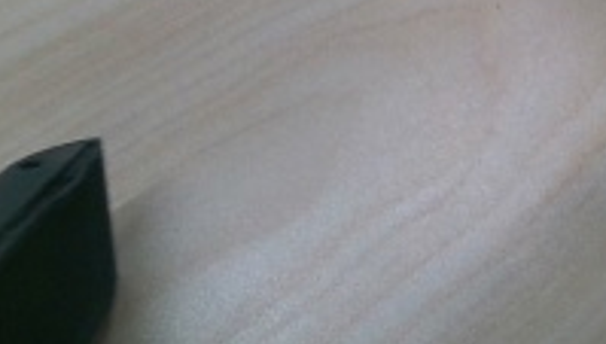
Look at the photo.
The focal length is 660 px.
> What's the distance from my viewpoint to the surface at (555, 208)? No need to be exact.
Around 110 millimetres.
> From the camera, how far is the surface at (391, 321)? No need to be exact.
Around 104 millimetres.
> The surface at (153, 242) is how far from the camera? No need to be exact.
Around 110 millimetres.
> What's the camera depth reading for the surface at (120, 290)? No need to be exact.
Around 107 millimetres.
